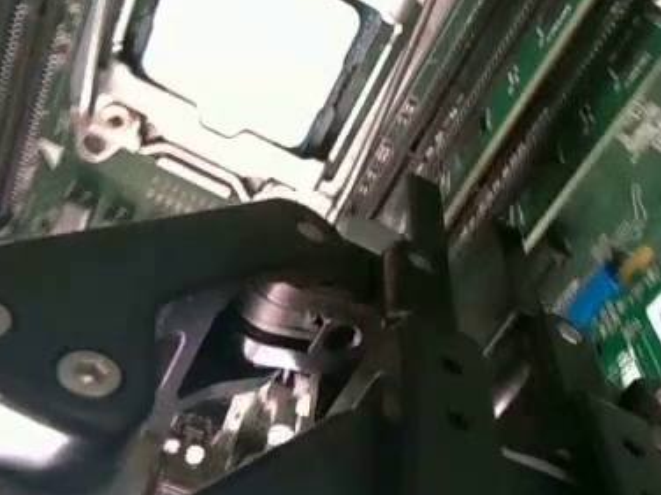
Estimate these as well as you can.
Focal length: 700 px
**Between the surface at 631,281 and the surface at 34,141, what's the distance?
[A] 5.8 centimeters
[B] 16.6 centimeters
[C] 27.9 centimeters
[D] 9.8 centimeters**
B

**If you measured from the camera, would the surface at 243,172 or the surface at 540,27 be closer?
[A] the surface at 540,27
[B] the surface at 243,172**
A

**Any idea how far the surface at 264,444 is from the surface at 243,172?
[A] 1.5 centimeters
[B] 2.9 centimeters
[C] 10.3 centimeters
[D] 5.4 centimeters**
C

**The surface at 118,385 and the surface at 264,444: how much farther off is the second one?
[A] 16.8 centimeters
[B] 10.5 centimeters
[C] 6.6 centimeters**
A

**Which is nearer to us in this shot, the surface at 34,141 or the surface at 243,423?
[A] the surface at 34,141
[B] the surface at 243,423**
A

